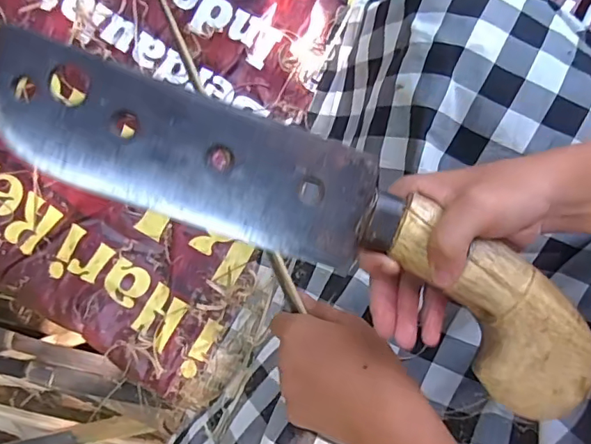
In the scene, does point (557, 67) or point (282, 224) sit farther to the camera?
point (557, 67)

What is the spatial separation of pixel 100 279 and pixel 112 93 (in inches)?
17.34

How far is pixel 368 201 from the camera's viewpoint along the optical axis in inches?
11.24

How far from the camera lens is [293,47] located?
66.7cm

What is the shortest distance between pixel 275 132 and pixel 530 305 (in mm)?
174

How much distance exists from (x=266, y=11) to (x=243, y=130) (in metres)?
0.460

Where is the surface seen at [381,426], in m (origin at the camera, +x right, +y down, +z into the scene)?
(0.055, 0.128, 0.314)

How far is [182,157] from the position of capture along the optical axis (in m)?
0.285

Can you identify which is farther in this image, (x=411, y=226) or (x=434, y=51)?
(x=434, y=51)

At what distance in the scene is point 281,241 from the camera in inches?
11.44

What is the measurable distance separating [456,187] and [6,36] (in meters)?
0.251

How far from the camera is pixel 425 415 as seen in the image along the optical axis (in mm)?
314

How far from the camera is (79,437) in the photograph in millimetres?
937

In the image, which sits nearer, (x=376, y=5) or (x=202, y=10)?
(x=376, y=5)

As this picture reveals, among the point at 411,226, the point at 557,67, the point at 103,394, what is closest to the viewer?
the point at 411,226

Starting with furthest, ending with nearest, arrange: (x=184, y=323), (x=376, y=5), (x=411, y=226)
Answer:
(x=184, y=323), (x=376, y=5), (x=411, y=226)

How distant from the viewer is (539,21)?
437 mm

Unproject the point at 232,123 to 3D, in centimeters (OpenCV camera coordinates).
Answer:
(-3.3, -5.4, 28.4)

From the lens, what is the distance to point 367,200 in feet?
0.937

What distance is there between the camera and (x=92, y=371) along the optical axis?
3.053ft

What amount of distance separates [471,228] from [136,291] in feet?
1.688

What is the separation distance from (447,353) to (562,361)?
157mm

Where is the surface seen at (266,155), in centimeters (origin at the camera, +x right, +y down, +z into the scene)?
(-1.5, -3.7, 28.6)
